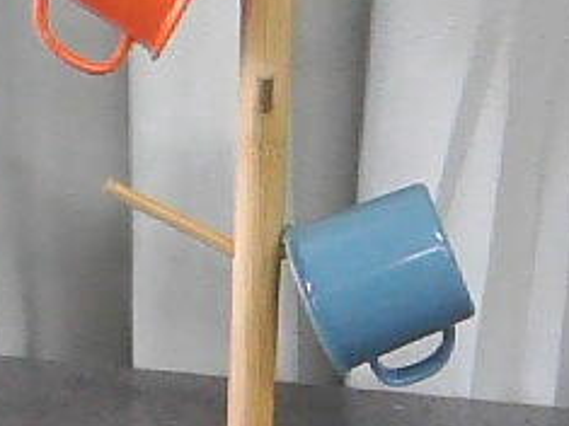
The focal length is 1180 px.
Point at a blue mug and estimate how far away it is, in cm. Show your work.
Location: (374, 269)
Endpoints: (310, 321), (457, 264)
Size in pixels = sqrt((457 - 310)**2 + (321 - 264)**2) = 158 px
Physical size ~ 6.8 cm
Distance = focal length * physical size / size in pixels = 1180 * 6.8 / 158 = 50.8 cm
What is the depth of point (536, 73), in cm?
62.6
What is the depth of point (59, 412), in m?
0.667
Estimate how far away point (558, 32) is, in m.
0.618
